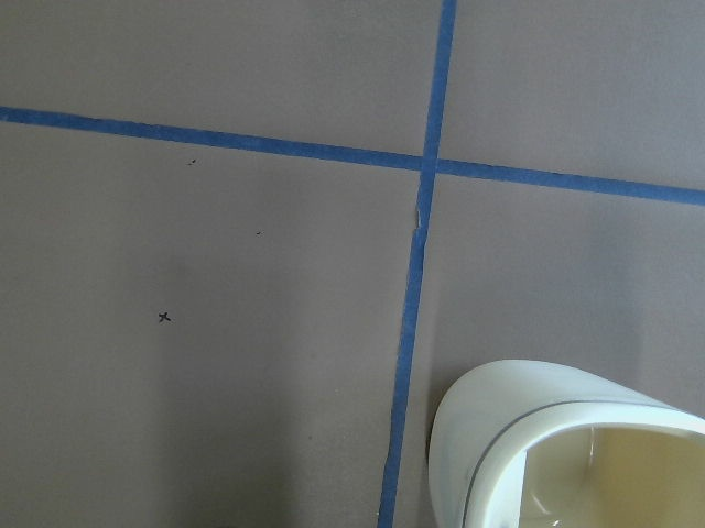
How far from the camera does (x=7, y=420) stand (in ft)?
1.14

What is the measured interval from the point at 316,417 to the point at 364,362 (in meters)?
0.05

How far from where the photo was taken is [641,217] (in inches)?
13.81

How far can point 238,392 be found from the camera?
34.9 cm

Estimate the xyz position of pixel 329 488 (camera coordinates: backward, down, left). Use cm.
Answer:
(-35.1, 15.7, 1.7)

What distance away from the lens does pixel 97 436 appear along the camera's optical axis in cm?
34.8

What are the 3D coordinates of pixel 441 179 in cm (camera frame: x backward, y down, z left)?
(-34.8, -5.6, -6.0)

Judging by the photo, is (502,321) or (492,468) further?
(502,321)

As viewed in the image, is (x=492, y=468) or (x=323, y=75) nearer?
(x=492, y=468)

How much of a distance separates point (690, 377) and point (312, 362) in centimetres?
26.3

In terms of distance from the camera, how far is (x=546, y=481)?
35.0cm

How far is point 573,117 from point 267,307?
24.7cm

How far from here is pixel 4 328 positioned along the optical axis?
34.6cm

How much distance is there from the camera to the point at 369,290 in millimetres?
349

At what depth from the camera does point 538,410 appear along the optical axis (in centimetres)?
22.6

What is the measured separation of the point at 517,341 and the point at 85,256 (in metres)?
0.30

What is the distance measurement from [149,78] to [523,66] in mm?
254

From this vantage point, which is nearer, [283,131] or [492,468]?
[492,468]

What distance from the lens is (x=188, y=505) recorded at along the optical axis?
13.78 inches

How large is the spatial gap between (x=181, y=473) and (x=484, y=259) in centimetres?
25.5

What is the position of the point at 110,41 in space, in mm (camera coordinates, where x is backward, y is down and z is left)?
(-343, -149, 164)
